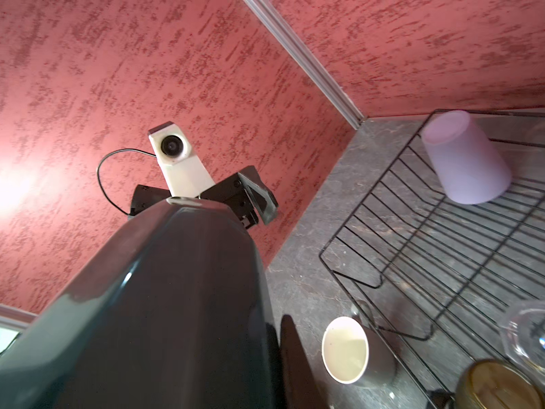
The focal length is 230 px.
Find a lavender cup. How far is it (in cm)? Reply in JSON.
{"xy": [464, 159], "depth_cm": 33.0}
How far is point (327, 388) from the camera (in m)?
0.432
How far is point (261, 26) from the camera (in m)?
0.650
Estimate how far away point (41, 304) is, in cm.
64.1
